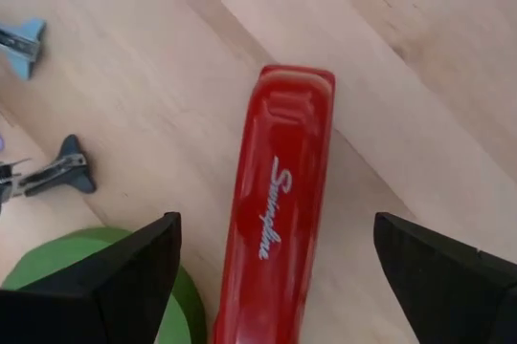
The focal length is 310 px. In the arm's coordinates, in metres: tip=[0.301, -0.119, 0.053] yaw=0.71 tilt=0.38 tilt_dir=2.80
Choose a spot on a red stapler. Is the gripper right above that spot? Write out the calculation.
Red stapler: pixel (287, 127)
Where the gripper would land: (281, 228)
Offset right in the picture ≈ 0.003 m
Offset up in the picture ≈ 0.036 m
Picture right, in the arm's axes = (cos(yaw), sin(yaw)) = (cos(0.71), sin(0.71)) = (0.758, 0.652)
Picture up, in the arm's axes = (-sin(yaw), cos(yaw)) = (-0.652, 0.758)
Move = offset right × picture right + offset up × picture up = 0.003 × (0.758, 0.652) + 0.036 × (-0.652, 0.758) = (-0.021, 0.029) m
Goal = tip + move = (0.301, -0.119) + (-0.021, 0.029) = (0.280, -0.090) m
Length of the move = √((-0.021)² + 0.029²) = 0.036 m
Lined up (within 0.02 m)? 0.036 ≥ 0.02, so no
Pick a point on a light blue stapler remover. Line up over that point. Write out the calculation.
Light blue stapler remover: pixel (15, 39)
Where the gripper would land: (281, 228)
Offset right in the picture ≈ -0.156 m
Offset up in the picture ≈ 0.097 m
Picture right, in the arm's axes = (cos(yaw), sin(yaw)) = (cos(0.71), sin(0.71)) = (0.758, 0.652)
Picture up, in the arm's axes = (-sin(yaw), cos(yaw)) = (-0.652, 0.758)
Move = offset right × picture right + offset up × picture up = -0.156 × (0.758, 0.652) + 0.097 × (-0.652, 0.758) = (-0.181, -0.028) m
Goal = tip + move = (0.301, -0.119) + (-0.181, -0.028) = (0.120, -0.147) m
Length of the move = √((-0.181)² + (-0.028)²) = 0.183 m
Lined up before moving (within 0.02 m)? 0.183 ≥ 0.02, so no
